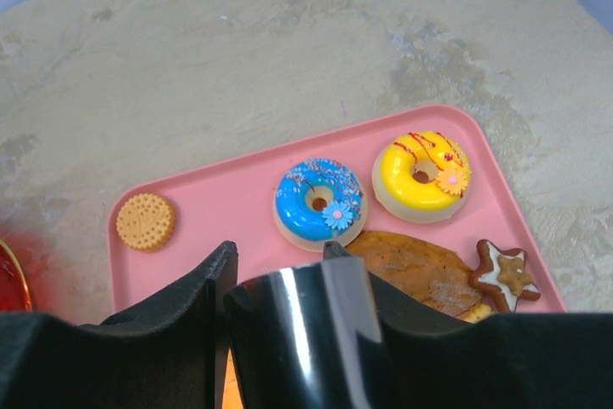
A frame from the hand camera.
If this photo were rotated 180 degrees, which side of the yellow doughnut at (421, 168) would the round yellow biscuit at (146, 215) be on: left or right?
Right
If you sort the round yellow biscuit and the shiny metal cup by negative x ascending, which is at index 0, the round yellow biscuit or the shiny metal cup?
The shiny metal cup
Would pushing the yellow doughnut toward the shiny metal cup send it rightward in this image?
No
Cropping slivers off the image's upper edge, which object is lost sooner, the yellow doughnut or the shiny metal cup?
The yellow doughnut
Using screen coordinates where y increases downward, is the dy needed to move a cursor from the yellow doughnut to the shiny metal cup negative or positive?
Positive
